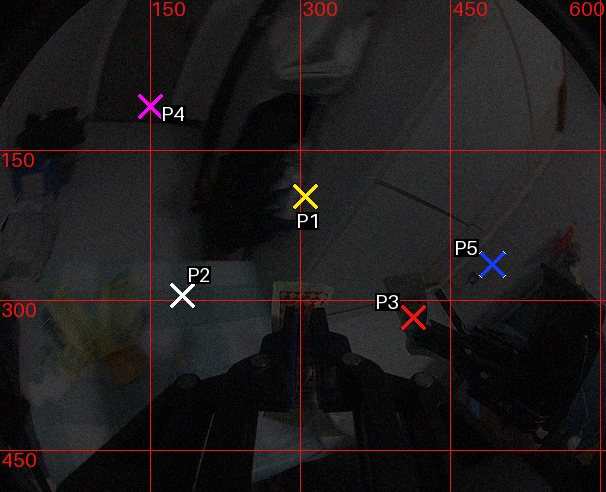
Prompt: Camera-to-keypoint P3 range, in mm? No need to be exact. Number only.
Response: 165

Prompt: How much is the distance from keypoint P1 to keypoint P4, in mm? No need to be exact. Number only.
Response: 2055

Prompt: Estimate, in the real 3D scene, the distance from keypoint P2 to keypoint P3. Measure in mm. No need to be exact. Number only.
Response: 327

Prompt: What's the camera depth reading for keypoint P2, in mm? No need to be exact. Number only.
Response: 334

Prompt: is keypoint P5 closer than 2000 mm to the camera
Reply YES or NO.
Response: YES

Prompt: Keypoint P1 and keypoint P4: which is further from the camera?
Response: keypoint P4

